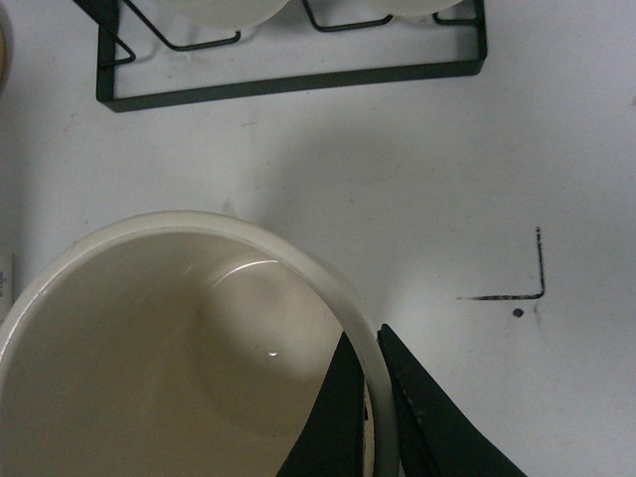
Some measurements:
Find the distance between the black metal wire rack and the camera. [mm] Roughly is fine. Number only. 239
